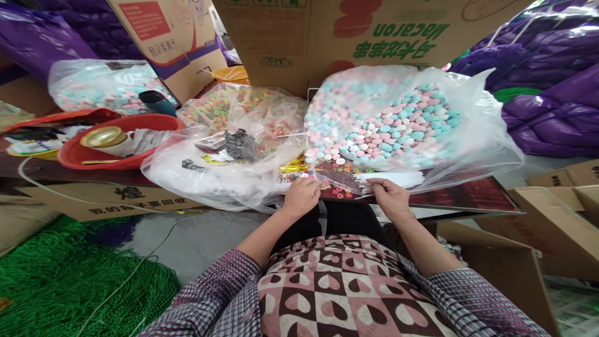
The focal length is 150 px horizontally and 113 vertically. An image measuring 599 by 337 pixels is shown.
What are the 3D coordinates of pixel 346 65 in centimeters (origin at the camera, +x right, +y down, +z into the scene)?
(16.6, -46.7, 50.3)

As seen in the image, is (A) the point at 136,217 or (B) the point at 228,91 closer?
(B) the point at 228,91

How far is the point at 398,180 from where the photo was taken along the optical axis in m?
0.400

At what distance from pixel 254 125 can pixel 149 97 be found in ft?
1.436

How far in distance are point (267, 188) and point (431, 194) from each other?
426 millimetres

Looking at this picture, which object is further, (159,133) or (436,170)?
(159,133)

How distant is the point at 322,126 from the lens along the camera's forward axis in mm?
444

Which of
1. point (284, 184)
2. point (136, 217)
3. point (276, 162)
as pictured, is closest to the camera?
point (276, 162)

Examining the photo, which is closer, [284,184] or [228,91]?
[284,184]

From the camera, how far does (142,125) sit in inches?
20.18

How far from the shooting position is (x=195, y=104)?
515 mm

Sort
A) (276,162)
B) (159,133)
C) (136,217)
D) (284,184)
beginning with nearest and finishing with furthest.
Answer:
(276,162)
(284,184)
(159,133)
(136,217)

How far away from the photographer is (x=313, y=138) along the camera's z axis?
1.517 feet

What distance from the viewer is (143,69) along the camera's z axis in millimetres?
569

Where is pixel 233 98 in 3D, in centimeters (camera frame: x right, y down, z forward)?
(-22.7, -32.5, 51.5)

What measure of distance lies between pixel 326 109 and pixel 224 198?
446 mm

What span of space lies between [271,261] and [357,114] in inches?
20.35

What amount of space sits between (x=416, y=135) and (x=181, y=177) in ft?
1.918

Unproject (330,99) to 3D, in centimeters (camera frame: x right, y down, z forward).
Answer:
(10.1, -28.0, 44.9)

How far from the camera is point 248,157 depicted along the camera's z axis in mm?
398

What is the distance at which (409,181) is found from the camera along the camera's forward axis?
15.65 inches

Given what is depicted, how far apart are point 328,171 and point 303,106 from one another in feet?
1.196

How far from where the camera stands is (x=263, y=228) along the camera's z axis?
295 mm
